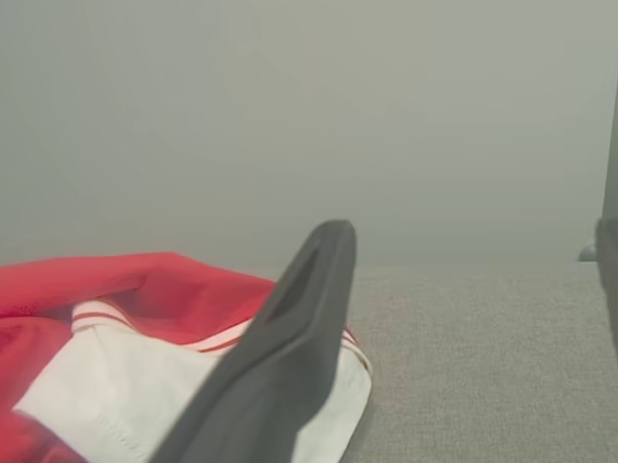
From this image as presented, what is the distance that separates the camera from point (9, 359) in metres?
0.27

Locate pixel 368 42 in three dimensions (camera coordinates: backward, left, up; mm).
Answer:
(-710, -68, 224)

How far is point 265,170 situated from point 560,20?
41.3cm

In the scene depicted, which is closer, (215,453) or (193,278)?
(215,453)

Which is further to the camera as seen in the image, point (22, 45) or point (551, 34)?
point (22, 45)

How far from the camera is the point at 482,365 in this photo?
0.35 meters

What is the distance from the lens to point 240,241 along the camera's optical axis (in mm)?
863

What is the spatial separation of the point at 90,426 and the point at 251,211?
0.60m

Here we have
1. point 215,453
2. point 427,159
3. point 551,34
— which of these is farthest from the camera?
point 427,159

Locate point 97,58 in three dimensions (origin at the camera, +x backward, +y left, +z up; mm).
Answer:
(-792, 242, 207)

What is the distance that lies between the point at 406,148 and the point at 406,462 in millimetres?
517

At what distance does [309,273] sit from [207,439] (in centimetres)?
3.2

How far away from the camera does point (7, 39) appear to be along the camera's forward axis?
80.6 centimetres

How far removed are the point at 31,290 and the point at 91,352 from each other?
0.04 m

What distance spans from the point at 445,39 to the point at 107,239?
519 millimetres

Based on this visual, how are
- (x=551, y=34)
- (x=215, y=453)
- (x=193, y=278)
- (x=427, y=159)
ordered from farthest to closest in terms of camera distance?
(x=427, y=159), (x=551, y=34), (x=193, y=278), (x=215, y=453)

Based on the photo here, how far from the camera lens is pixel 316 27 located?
2.350 ft

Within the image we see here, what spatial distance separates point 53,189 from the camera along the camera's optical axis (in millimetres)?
884

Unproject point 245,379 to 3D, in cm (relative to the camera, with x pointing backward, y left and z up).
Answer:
(-7.9, 0.7, -1.8)

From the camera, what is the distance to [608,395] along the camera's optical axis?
0.30 meters

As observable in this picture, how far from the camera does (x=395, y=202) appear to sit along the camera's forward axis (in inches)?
31.09

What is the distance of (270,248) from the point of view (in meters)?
0.85

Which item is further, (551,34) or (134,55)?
(134,55)
